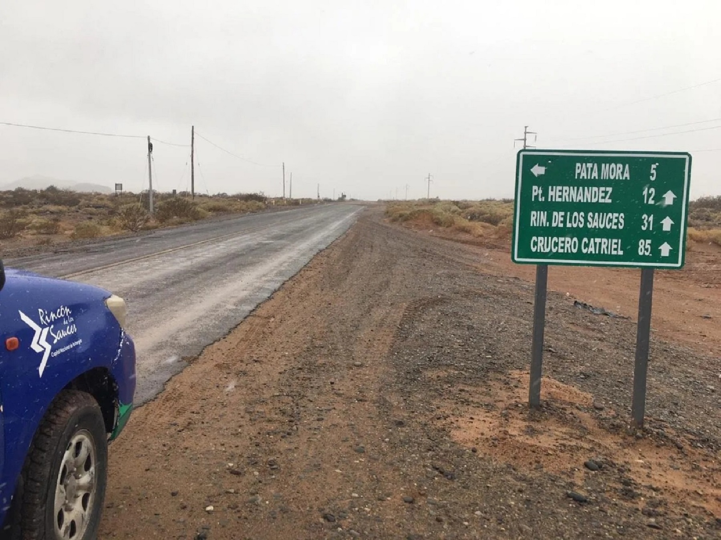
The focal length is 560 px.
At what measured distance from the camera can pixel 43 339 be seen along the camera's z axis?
7.50ft

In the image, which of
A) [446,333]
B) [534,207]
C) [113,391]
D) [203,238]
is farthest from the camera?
[203,238]

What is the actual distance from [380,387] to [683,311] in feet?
27.5

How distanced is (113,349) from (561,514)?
263 centimetres

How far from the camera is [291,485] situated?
3.39m

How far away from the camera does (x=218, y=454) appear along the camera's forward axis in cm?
377

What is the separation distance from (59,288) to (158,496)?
1396 millimetres

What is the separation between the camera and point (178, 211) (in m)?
36.8

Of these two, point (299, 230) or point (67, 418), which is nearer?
point (67, 418)

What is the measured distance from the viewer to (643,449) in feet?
13.5

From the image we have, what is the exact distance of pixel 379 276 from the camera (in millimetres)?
12258

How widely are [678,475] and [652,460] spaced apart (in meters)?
0.21

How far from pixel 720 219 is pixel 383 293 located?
37.7 meters

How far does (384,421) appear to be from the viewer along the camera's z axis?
4.39 meters

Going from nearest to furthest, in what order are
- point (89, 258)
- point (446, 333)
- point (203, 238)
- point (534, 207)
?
point (534, 207), point (446, 333), point (89, 258), point (203, 238)

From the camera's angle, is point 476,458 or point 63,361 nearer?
point 63,361

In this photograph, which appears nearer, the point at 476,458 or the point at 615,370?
the point at 476,458

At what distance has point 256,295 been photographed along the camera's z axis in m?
9.74

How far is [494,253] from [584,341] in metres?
13.0

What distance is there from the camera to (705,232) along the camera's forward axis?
23.0 m

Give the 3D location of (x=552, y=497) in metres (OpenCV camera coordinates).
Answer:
(1.16, 1.37, 3.34)

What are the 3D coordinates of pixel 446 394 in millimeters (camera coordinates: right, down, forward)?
(779, 1128, 5035)

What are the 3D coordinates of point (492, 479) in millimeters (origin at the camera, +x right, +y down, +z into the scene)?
(842, 1333, 3529)
